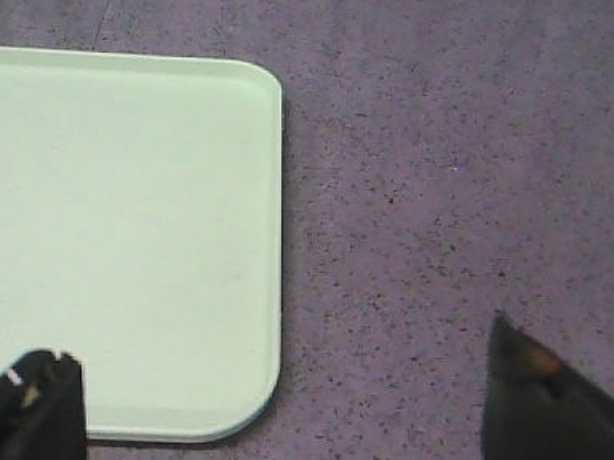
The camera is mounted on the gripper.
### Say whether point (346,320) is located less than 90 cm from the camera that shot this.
Yes

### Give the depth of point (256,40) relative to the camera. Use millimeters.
533 mm

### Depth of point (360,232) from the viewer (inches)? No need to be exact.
16 in

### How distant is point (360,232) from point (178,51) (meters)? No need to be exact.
0.20 m

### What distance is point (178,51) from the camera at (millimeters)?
516 mm

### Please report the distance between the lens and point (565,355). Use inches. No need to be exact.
14 in

